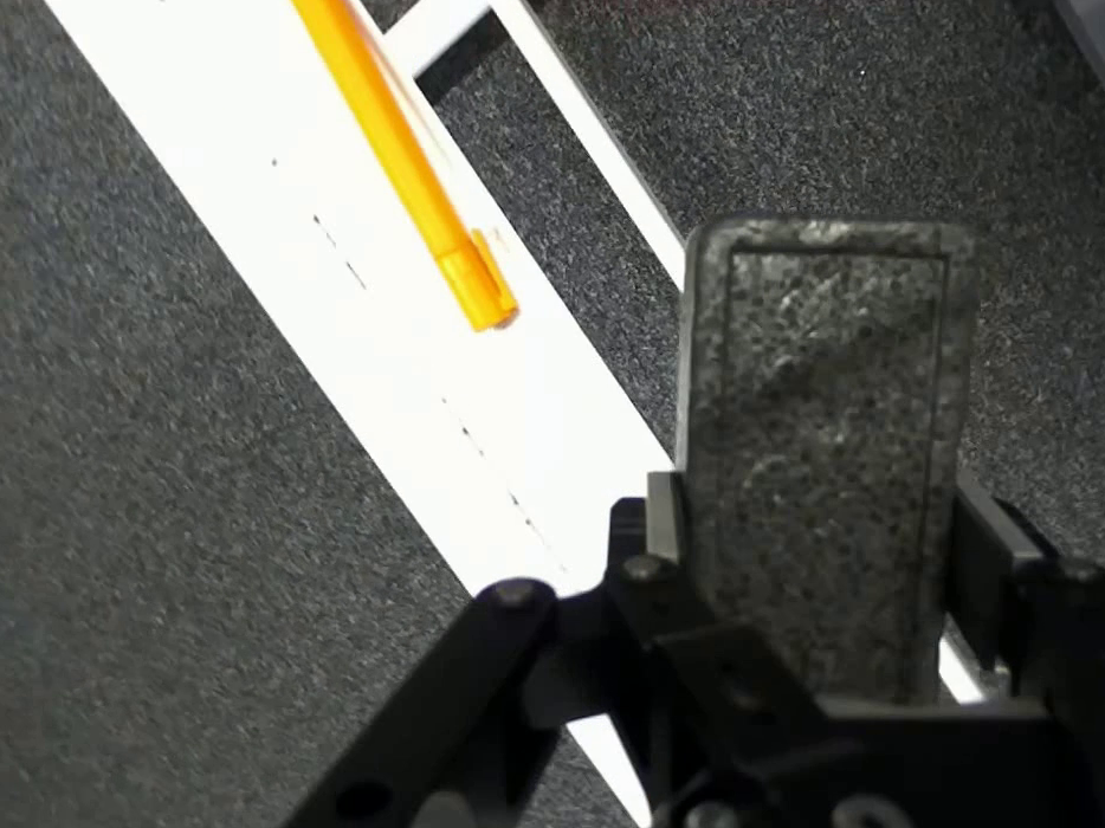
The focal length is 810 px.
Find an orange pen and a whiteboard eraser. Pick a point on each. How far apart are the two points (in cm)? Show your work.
Orange pen: at (409, 163), depth: about 28.8 cm
Whiteboard eraser: at (818, 400), depth: about 14.9 cm
Offset in the image plane: about 14.5 cm
Depth offset = 28.8 - 14.9 = 13.9 cm
Total distance = sqrt(offset in the image plane^2 + depth offset^2) = sqrt(14.5^2 + 13.9^2) = 20.1 cm
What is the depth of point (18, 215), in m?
1.286
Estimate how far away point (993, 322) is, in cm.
99.5
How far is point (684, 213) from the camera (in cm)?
104.8
